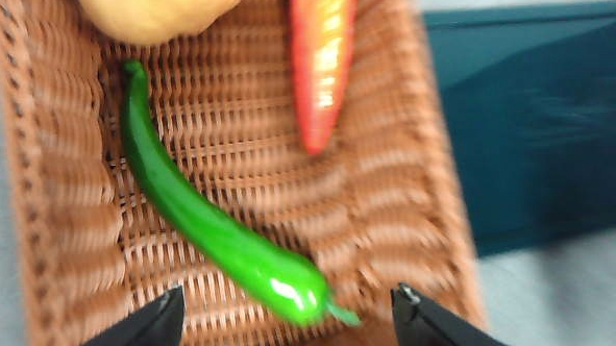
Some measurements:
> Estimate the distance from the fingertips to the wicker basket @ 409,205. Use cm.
13.3 cm
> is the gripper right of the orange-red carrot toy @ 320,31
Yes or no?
No
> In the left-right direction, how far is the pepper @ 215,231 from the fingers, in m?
Left by 0.036 m
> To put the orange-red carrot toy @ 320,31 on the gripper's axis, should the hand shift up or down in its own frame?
Up
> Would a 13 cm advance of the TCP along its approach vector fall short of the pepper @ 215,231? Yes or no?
No
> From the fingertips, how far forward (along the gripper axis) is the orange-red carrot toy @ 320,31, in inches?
5.9 in
